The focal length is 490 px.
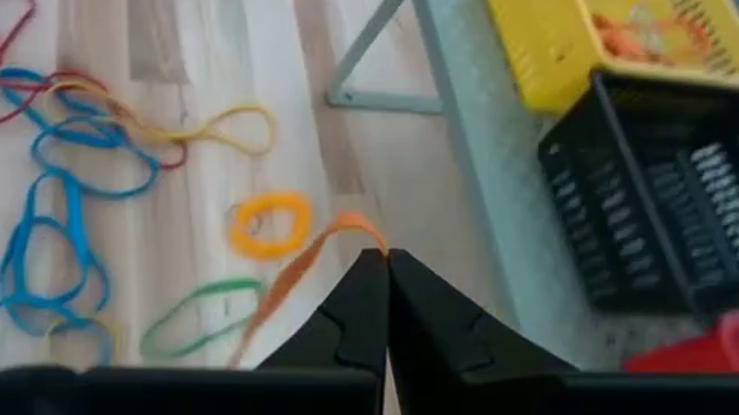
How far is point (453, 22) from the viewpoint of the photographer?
0.276 metres

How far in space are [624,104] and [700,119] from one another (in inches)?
3.14

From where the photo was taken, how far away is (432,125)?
0.433 metres

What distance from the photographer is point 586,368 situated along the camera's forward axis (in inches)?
8.77

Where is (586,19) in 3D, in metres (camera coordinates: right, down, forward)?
(0.096, -0.084, 0.222)

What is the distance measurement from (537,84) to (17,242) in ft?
0.950

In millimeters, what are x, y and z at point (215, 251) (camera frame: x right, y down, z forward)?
(-97, 28, 306)

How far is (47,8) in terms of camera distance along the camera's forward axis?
1.019 ft

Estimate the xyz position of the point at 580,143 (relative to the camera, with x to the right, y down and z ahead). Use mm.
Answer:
(95, -29, 228)

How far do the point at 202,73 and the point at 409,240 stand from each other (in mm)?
196

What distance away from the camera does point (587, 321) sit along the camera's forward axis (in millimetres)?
233

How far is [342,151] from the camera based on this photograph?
0.379 m

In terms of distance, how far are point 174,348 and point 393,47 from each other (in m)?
0.312

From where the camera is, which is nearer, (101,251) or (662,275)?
(662,275)

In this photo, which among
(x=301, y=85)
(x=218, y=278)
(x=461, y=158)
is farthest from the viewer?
(x=301, y=85)

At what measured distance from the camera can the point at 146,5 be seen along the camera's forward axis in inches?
13.61

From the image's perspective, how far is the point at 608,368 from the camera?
8.98 inches

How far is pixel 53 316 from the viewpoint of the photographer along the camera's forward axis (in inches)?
9.93

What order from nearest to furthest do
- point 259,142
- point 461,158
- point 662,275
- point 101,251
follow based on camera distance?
point 662,275 → point 461,158 → point 101,251 → point 259,142

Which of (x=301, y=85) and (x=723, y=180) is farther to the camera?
(x=301, y=85)

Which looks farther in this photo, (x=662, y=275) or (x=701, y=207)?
(x=701, y=207)

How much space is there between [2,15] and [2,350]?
0.686ft

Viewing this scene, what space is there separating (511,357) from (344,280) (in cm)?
3.5
